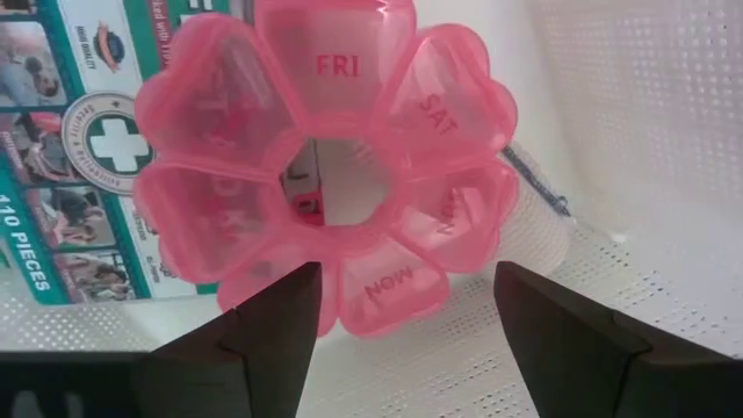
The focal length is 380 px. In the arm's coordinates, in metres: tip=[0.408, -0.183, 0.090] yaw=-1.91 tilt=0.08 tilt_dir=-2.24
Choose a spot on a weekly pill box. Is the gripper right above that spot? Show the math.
Weekly pill box: at (329, 168)
Where the gripper would land: (397, 238)
Error right in the image ≈ -0.024 m
Error up in the image ≈ 0.016 m
Image right, in the arm's axes = (cos(yaw), sin(yaw)) = (cos(-1.91), sin(-1.91)) = (-0.333, -0.943)
Image up, in the arm's axes = (-sin(yaw), cos(yaw)) = (0.943, -0.333)
Move = error right × image right + error up × image up = -0.024 × (-0.333, -0.943) + 0.016 × (0.943, -0.333) = (0.023, 0.017) m
New position = tip + move = (0.408, -0.183) + (0.023, 0.017) = (0.431, -0.166) m
Distance to move = √(0.023² + 0.017²) = 0.029 m
Lined up (within 0.02 m)? 0.029 ≥ 0.02, so no
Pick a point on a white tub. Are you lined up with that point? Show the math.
White tub: at (650, 128)
Where the gripper would land: (397, 238)
Error right in the image ≈ 0.110 m
Error up in the image ≈ 0.033 m
Image right, in the arm's axes = (cos(yaw), sin(yaw)) = (cos(-1.91), sin(-1.91)) = (-0.333, -0.943)
Image up, in the arm's axes = (-sin(yaw), cos(yaw)) = (0.943, -0.333)
Move = error right × image right + error up × image up = 0.110 × (-0.333, -0.943) + 0.033 × (0.943, -0.333) = (-0.006, -0.115) m
New position = tip + move = (0.408, -0.183) + (-0.006, -0.115) = (0.402, -0.298) m
Distance to move = √((-0.006)² + (-0.115)²) = 0.115 m
Lined up (within 0.02 m)? 0.115 ≥ 0.02, so no
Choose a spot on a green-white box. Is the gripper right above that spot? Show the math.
Green-white box: at (80, 174)
Where the gripper would land: (397, 238)
Error right in the image ≈ -0.111 m
Error up in the image ≈ 0.020 m
Image right, in the arm's axes = (cos(yaw), sin(yaw)) = (cos(-1.91), sin(-1.91)) = (-0.333, -0.943)
Image up, in the arm's axes = (-sin(yaw), cos(yaw)) = (0.943, -0.333)
Move = error right × image right + error up × image up = -0.111 × (-0.333, -0.943) + 0.020 × (0.943, -0.333) = (0.056, 0.098) m
New position = tip + move = (0.408, -0.183) + (0.056, 0.098) = (0.464, -0.085) m
Distance to move = √(0.056² + 0.098²) = 0.113 m
Lined up (within 0.02 m)? 0.113 ≥ 0.02, so no
